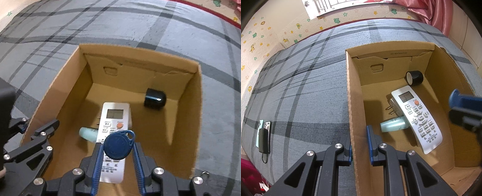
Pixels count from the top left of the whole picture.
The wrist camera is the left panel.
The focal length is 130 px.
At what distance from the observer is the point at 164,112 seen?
0.259 metres

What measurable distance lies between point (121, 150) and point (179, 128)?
14.2 centimetres

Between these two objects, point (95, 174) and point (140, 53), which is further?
point (140, 53)

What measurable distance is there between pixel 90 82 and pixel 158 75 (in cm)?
15.3

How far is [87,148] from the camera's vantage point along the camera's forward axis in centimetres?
23.3

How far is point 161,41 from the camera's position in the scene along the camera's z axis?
0.389m

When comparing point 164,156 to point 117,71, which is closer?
point 164,156

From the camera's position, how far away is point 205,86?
0.288 m

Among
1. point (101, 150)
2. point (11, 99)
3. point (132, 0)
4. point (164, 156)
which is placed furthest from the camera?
point (132, 0)

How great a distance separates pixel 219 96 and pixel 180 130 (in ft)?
0.575

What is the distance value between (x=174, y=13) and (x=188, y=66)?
506 mm

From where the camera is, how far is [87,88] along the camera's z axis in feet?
0.958

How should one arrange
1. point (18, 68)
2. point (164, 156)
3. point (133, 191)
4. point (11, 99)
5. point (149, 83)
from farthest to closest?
1. point (18, 68)
2. point (149, 83)
3. point (164, 156)
4. point (133, 191)
5. point (11, 99)

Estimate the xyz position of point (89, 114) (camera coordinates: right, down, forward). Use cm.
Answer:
(-6.5, 3.5, 27.2)

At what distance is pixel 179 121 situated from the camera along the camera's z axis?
22.8 cm

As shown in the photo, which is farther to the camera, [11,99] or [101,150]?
[101,150]

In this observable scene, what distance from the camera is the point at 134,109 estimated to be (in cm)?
27.0

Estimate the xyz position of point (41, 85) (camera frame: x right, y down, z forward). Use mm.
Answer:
(-229, -43, 337)

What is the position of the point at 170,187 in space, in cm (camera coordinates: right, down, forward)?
(2.9, 4.9, 5.7)

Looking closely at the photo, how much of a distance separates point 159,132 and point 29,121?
22.5 cm

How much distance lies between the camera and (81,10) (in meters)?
0.610

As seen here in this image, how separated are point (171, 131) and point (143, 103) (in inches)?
3.29

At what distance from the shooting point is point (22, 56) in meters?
0.448
